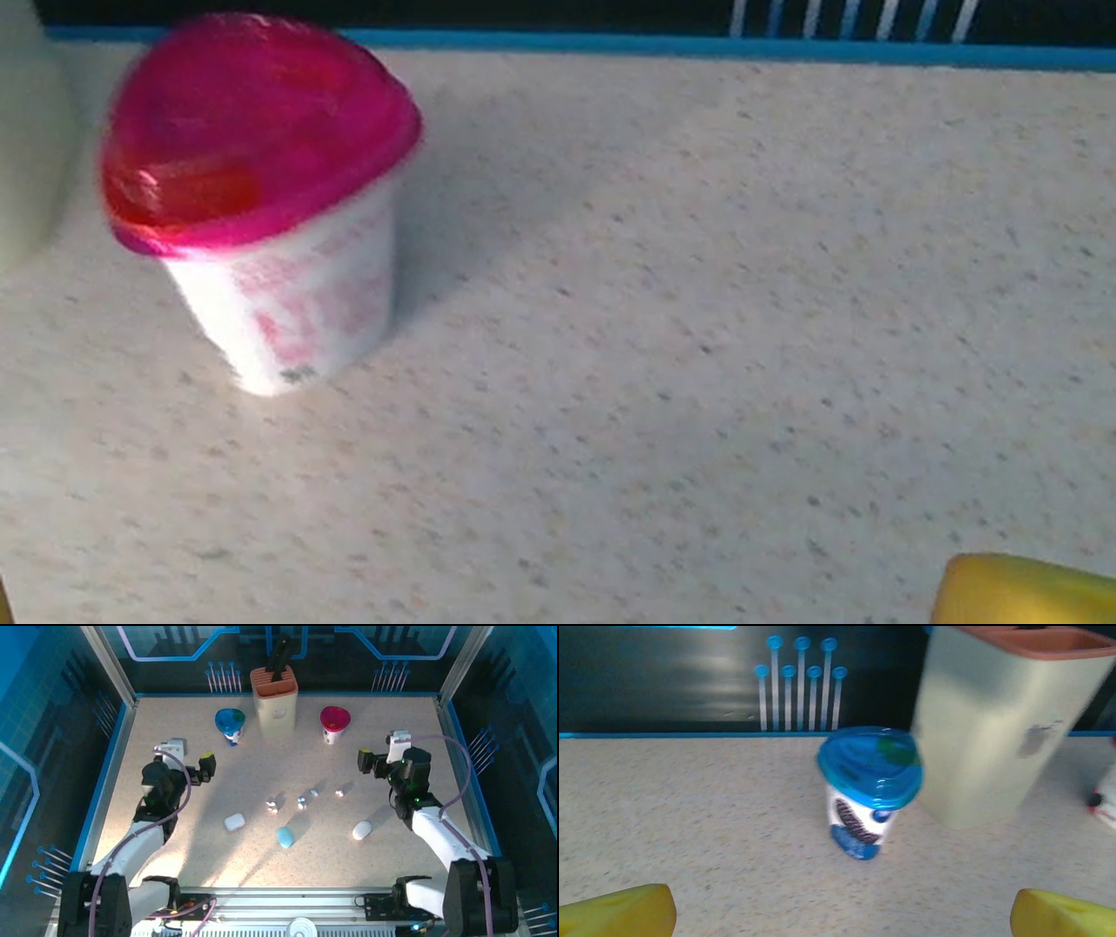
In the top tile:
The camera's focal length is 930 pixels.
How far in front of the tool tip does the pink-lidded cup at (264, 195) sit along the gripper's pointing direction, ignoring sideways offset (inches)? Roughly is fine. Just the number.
7
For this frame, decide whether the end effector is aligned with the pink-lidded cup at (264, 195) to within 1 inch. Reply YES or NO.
NO
